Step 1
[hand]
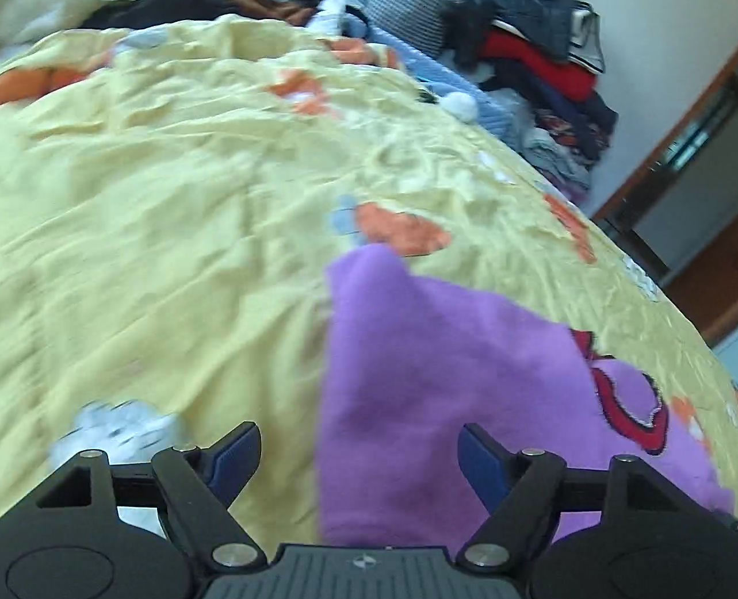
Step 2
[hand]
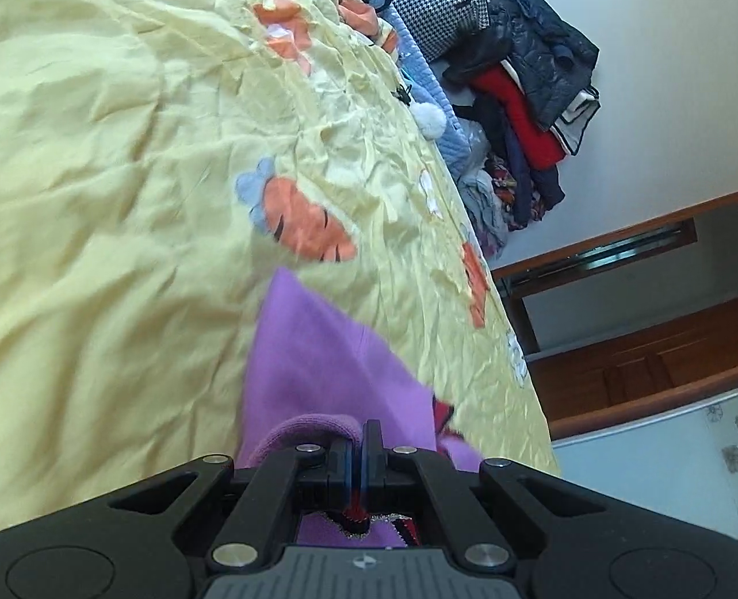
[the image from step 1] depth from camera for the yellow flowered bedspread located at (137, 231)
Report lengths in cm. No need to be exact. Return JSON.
{"value_cm": 19}
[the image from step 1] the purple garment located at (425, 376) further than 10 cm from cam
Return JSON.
{"value": true}
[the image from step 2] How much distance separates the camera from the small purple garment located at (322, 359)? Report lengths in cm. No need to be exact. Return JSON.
{"value_cm": 21}
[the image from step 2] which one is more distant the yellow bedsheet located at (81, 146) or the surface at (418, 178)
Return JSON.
{"value": "surface at (418, 178)"}
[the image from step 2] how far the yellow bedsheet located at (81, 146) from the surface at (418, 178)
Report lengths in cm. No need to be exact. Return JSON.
{"value_cm": 40}
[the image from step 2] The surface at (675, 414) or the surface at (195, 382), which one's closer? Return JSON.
{"value": "surface at (195, 382)"}
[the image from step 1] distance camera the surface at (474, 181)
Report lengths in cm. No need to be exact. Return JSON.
{"value_cm": 44}
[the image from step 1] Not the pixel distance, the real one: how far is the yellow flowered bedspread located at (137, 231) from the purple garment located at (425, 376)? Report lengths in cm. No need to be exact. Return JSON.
{"value_cm": 16}
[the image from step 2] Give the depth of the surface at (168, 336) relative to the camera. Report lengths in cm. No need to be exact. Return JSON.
{"value_cm": 15}
